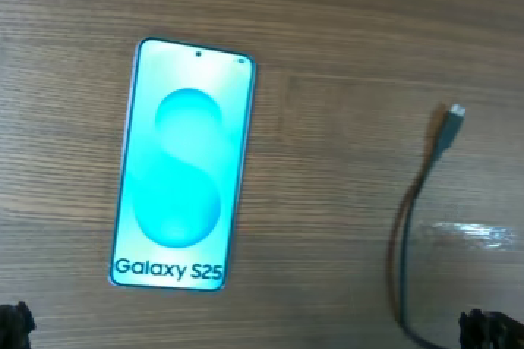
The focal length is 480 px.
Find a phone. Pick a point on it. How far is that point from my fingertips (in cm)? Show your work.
Where the fingertips would meet: at (250, 332), depth: about 9.5 cm
Phone: at (191, 79), depth: about 27.8 cm
Ahead = object depth - fingertip depth = 27.8 - 9.5 = 18.3 cm
Right of the fingertips: about -3.7 cm
Down from the fingertips: about -8.3 cm
Distance = sqrt(ahead^2 + right^2 + down^2) = sqrt(18.3^2 + (-3.7)^2 + (-8.3)^2) = 20.4 cm
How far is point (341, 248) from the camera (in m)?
0.32
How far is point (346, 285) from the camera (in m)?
0.32
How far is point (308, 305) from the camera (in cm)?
31.3
